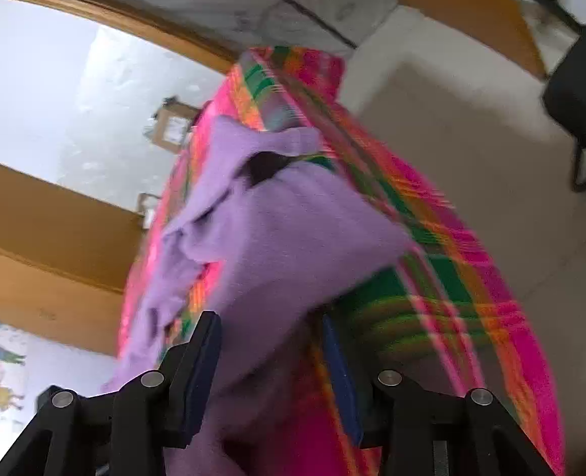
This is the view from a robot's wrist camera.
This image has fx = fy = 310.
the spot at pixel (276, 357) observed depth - 14.7 centimetres
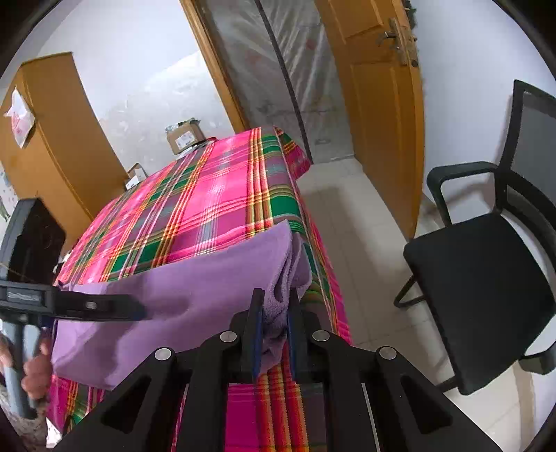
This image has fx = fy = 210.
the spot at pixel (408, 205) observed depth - 87.0 centimetres
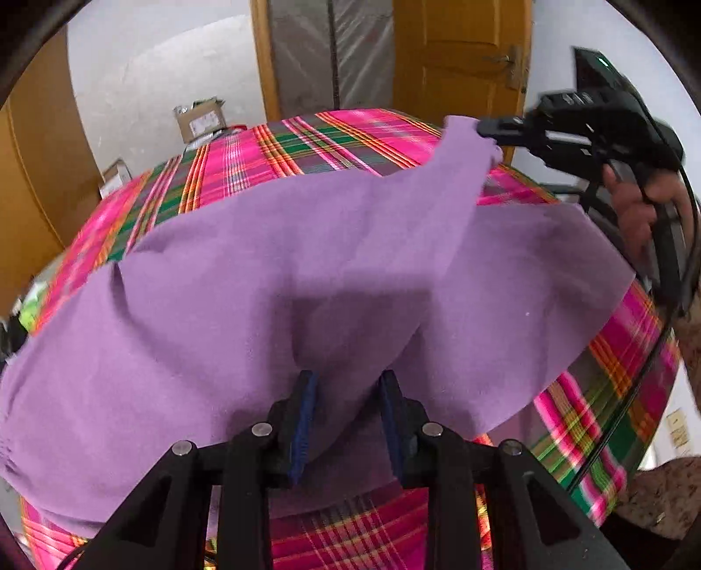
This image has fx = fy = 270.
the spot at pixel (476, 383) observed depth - 12.7 centimetres
